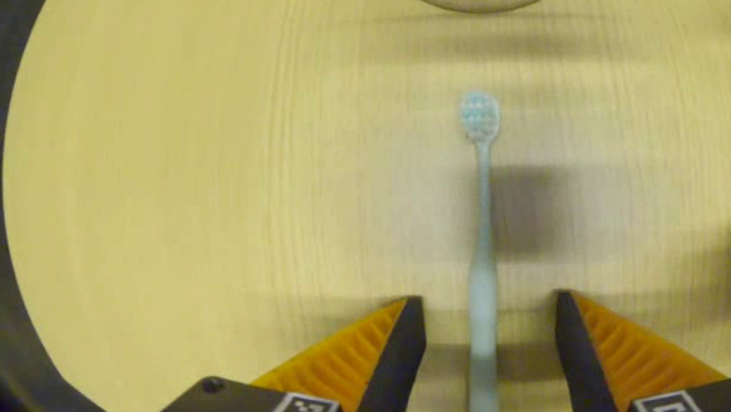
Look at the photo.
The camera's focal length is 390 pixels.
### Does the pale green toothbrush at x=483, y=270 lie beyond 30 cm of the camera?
no

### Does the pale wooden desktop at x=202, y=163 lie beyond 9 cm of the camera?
yes

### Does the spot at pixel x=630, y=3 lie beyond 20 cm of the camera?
no

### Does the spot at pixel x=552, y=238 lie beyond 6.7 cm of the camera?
yes

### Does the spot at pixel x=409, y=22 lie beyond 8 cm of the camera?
yes

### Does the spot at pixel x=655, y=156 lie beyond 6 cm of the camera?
yes

